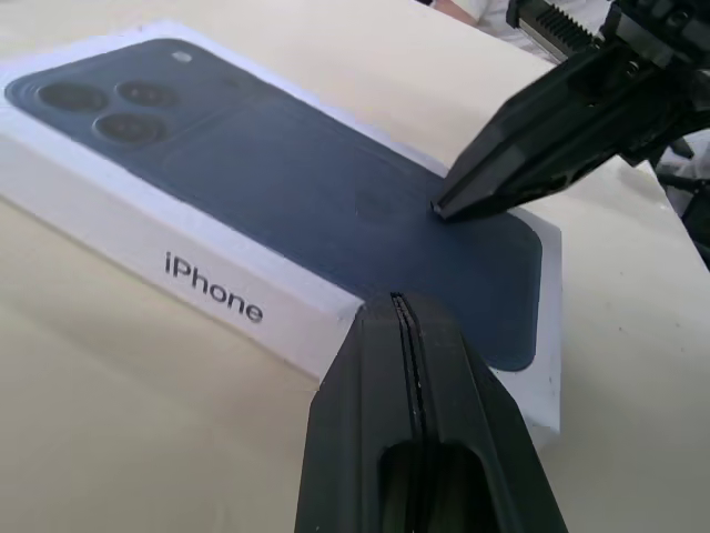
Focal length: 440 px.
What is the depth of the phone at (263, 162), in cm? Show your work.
Real size ≈ 16.6 cm
Endpoints: (78, 62), (536, 310)
Size in the image = √((536 − 78)² + (310 − 62)²) = 521 px
Distance = focal length × real size / size in the image = 440 × 16.6 / 521 = 14.0 cm
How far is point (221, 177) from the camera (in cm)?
12.4
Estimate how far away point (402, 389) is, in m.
0.063
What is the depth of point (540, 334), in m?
0.123
